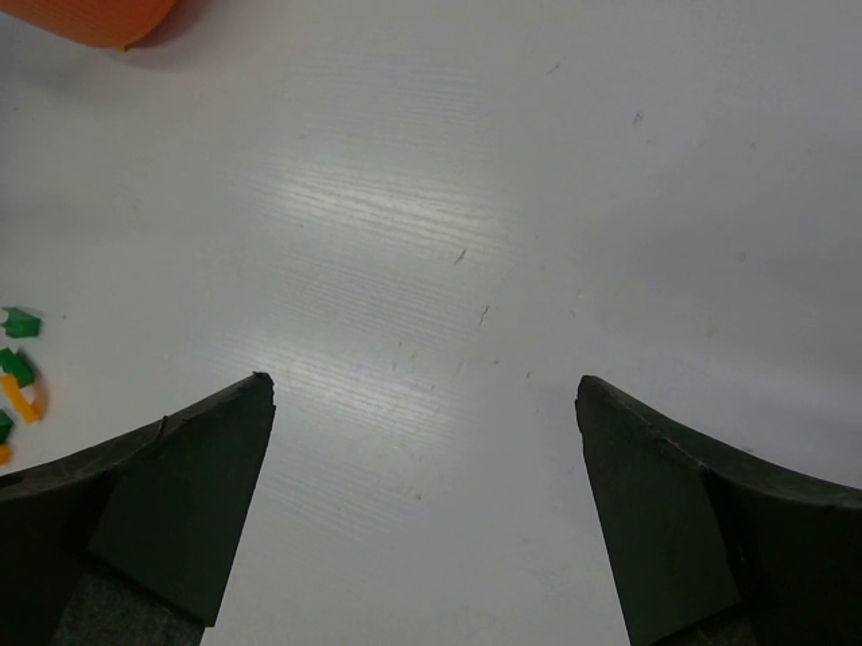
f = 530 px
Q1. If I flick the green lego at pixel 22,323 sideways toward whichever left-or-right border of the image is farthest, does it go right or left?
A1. right

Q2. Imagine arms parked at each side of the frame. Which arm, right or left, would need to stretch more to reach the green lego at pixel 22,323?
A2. right

